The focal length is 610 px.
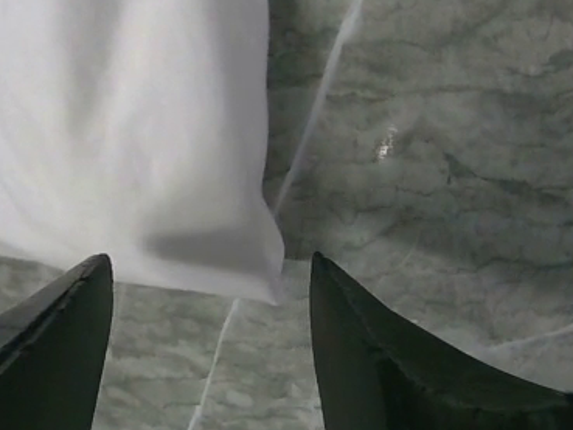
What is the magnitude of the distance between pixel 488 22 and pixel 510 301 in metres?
0.069

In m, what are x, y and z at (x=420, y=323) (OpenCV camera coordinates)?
(0.036, 0.030, 0.172)

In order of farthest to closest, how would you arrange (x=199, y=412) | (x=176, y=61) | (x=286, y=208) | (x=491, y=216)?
1. (x=199, y=412)
2. (x=286, y=208)
3. (x=491, y=216)
4. (x=176, y=61)

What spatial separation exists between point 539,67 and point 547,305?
0.193ft

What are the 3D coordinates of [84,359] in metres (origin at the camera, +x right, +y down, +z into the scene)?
(-0.040, 0.028, 0.118)

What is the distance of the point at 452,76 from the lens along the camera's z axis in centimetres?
14.2

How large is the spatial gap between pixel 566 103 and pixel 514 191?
2.3 cm

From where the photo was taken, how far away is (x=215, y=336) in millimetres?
204

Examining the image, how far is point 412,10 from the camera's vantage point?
0.139 meters

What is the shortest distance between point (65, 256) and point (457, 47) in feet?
0.385

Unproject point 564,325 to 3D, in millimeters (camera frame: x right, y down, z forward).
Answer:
(68, 27, 157)

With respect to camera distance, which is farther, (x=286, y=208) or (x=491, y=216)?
(x=286, y=208)

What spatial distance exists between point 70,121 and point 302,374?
107 mm

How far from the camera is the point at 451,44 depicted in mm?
139

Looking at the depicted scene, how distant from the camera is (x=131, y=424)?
0.243 m

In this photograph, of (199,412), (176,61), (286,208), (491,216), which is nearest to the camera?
(176,61)

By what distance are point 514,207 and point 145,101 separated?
0.296 feet

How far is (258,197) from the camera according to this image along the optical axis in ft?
0.501

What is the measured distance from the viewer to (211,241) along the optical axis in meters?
0.151

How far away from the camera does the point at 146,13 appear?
130 millimetres

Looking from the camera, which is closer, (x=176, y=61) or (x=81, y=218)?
(x=176, y=61)

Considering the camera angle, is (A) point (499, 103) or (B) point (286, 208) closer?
(A) point (499, 103)

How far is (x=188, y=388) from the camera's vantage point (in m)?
0.221
